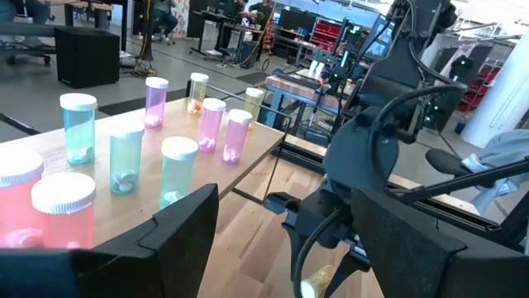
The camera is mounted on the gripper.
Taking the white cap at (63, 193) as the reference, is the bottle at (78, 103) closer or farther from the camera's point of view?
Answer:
farther
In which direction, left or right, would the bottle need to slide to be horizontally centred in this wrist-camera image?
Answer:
right
